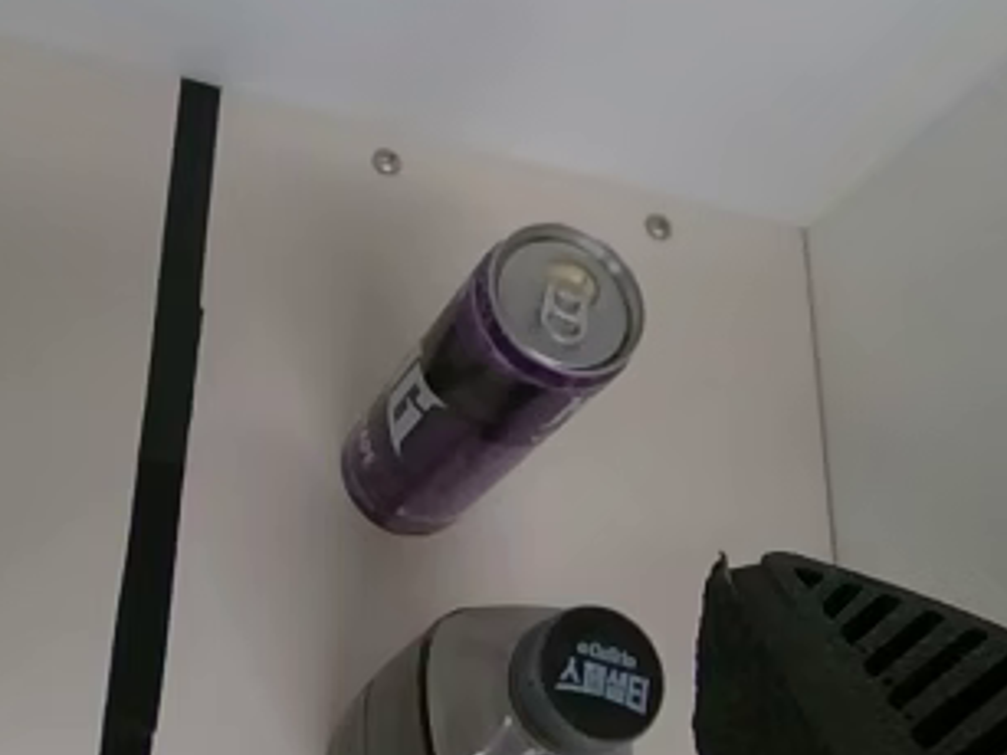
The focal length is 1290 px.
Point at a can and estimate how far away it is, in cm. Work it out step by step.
Position in the image: (542, 326)
Opposite edges: (433, 326), (544, 438)
Size in the image = √((544 − 433)² + (438 − 326)²) = 158 px
True size ≈ 5.2 cm
Depth = focal length × true size ÷ size in the image = 1290 × 5.2 ÷ 158 = 42.5 cm
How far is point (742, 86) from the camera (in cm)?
56.7
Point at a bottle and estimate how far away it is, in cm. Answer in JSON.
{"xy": [493, 730], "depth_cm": 36.5}
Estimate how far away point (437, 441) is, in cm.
45.7
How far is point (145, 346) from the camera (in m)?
0.525
